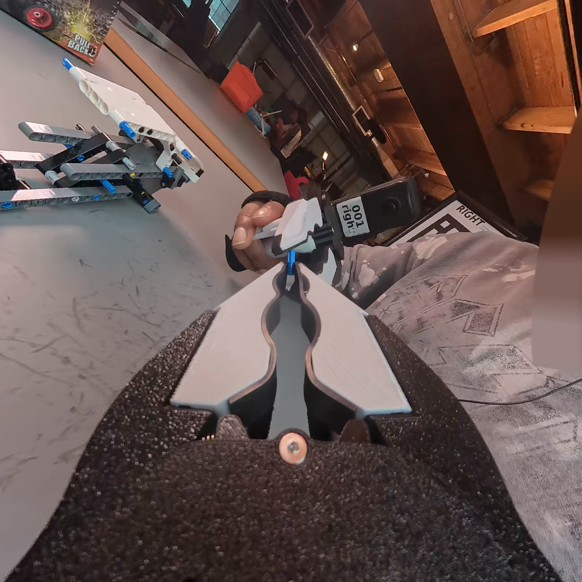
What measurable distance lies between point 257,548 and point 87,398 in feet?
0.437

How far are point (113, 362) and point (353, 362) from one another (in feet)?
0.477

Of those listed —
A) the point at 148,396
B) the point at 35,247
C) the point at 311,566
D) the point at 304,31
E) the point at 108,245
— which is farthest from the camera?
the point at 304,31

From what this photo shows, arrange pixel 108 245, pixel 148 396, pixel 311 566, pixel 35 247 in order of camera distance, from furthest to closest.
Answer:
pixel 108 245 → pixel 35 247 → pixel 148 396 → pixel 311 566

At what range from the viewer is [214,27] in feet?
12.281

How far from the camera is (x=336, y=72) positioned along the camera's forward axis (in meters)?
4.963

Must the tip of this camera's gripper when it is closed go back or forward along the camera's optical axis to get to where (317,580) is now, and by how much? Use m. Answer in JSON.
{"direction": "back", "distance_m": 0.116}

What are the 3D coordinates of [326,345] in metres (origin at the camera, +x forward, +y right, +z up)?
(0.082, 0.012, -0.018)

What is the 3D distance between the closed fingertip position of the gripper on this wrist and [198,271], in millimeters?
151

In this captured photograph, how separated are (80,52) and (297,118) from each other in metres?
5.633

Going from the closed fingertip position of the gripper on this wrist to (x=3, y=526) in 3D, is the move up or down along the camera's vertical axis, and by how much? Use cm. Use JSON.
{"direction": "down", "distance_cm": 9.8}

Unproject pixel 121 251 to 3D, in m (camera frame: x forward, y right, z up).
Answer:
(0.202, -0.141, 0.033)

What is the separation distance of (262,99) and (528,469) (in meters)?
5.678

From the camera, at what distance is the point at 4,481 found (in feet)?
0.303

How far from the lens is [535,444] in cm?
18.4

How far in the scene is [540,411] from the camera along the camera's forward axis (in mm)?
195

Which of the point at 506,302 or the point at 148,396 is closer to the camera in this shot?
the point at 148,396

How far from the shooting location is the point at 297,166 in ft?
11.436

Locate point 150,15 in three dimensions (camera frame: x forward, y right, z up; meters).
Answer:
(2.856, -1.640, 3.225)

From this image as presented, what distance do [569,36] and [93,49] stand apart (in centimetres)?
357.7

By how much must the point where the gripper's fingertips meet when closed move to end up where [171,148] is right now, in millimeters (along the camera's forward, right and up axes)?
(68, -108, 114)

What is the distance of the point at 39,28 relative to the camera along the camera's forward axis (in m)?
0.312

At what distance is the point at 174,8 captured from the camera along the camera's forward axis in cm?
304.5

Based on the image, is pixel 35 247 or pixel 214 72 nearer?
pixel 35 247

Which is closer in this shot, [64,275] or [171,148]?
[64,275]

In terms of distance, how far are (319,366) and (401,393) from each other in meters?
0.024

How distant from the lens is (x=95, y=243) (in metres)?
0.188
